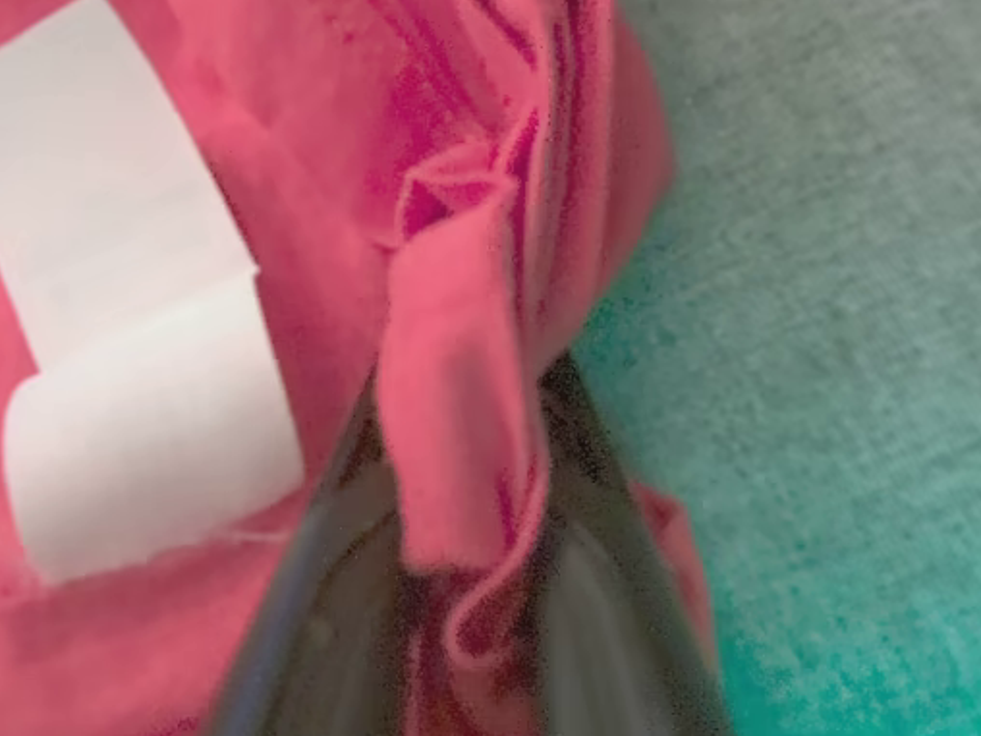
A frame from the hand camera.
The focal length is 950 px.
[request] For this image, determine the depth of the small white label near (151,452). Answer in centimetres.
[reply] around 9.0 cm
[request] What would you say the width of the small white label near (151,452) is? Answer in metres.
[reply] around 0.027 m
